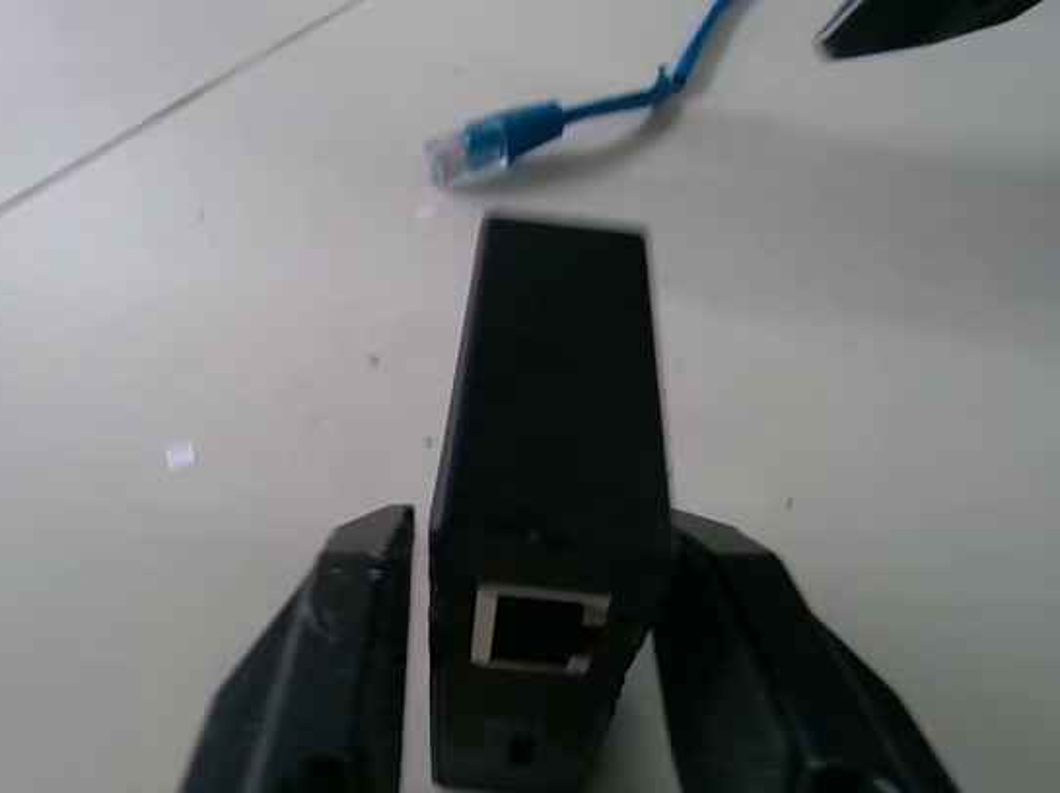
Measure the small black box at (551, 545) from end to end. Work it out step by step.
Physical size ≈ 7.6 cm
Opposite edges: (527, 792), (583, 228)
Apparent size = √((583 - 527)² + (792 - 228)²) = 567 px
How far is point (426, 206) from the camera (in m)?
0.209
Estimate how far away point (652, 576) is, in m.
0.073
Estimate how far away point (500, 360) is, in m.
0.089
